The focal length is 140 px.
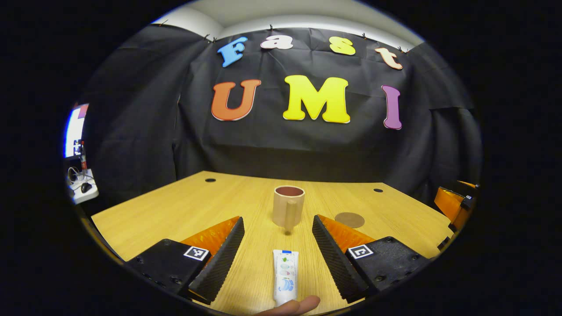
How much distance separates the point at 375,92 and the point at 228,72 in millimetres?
871

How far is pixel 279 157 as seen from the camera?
67.4 centimetres

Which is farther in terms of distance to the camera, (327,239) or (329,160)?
(329,160)

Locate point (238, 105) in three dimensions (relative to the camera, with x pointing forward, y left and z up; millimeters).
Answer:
(672, 218, 341)

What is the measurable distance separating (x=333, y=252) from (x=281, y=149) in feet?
1.974

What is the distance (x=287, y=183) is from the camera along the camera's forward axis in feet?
2.121

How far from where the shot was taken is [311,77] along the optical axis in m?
0.610

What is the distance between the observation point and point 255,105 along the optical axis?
0.661m

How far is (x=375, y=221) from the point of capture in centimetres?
30.1

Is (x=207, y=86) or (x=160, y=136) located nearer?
(x=160, y=136)

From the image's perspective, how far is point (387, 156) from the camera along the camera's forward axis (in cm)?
59.9

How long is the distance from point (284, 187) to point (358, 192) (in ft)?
1.312

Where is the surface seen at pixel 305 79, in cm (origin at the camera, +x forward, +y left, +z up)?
(61.4, -14.0, 48.9)

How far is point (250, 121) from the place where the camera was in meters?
0.668

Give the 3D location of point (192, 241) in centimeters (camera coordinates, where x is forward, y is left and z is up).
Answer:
(8.2, 7.2, -7.5)

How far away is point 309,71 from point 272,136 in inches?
18.47

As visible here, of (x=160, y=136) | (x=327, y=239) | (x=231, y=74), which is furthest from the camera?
(x=231, y=74)

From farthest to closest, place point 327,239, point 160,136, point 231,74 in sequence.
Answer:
point 231,74, point 160,136, point 327,239

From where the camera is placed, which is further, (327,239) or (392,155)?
(392,155)

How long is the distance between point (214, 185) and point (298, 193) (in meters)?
0.390

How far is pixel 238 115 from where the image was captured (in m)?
0.674

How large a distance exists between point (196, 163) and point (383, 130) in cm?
106.5

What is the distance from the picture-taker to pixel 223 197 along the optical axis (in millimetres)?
446
